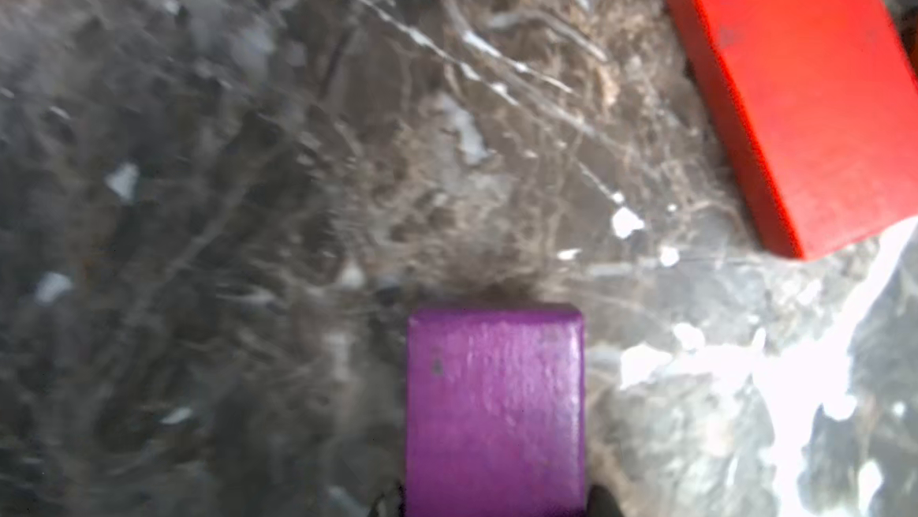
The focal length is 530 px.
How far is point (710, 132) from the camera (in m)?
0.109
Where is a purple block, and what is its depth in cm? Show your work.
Pixel: (496, 487)
Edge pixels: (404, 503), (584, 503)
Size in pixels = 584 - 404 = 180 px
True size ≈ 2.9 cm
Depth = focal length * true size / size in pixels = 530 * 2.9 / 180 = 8.5 cm
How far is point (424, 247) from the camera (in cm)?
11.4
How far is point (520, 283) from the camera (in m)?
0.112
